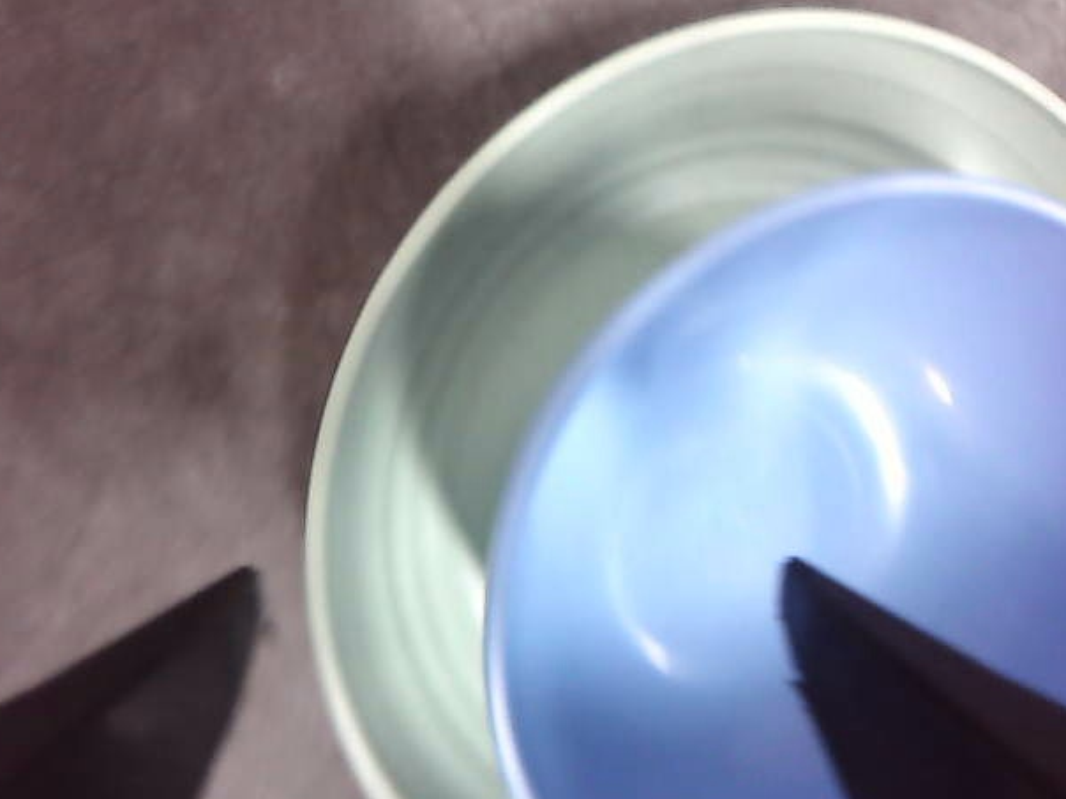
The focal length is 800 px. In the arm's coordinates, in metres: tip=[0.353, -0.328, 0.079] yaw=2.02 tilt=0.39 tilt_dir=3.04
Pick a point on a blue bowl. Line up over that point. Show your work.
Blue bowl: at (837, 390)
Where the gripper would land: (523, 577)
Gap right in the picture: about 0.078 m
Gap up in the picture: about 0.029 m
Picture right, in the arm's axes = (cos(yaw), sin(yaw)) = (cos(2.02), sin(2.02)) = (-0.434, 0.901)
Picture up, in the arm's axes = (-sin(yaw), cos(yaw)) = (-0.901, -0.434)
Move = gap right * picture right + gap up * picture up = 0.078 * (-0.434, 0.901) + 0.029 * (-0.901, -0.434) = (-0.060, 0.058) m
New position = tip + move = (0.353, -0.328) + (-0.060, 0.058) = (0.293, -0.270) m
Distance to move = sqrt((-0.060)^2 + 0.058^2) = 0.083 m
Lined up already (within 0.02 m)? 0.083 >= 0.02, so no
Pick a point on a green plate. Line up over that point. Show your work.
Green plate: at (724, 117)
Where the gripper would land: (523, 577)
Gap right in the picture: about 0.047 m
Gap up in the picture: about 0.084 m
Picture right, in the arm's axes = (cos(yaw), sin(yaw)) = (cos(2.02), sin(2.02)) = (-0.434, 0.901)
Picture up, in the arm's axes = (-sin(yaw), cos(yaw)) = (-0.901, -0.434)
Move = gap right * picture right + gap up * picture up = 0.047 * (-0.434, 0.901) + 0.084 * (-0.901, -0.434) = (-0.096, 0.006) m
New position = tip + move = (0.353, -0.328) + (-0.096, 0.006) = (0.257, -0.322) m
Distance to move = sqrt((-0.096)^2 + 0.006^2) = 0.096 m
Lined up already (within 0.02 m)? 0.096 >= 0.02, so no
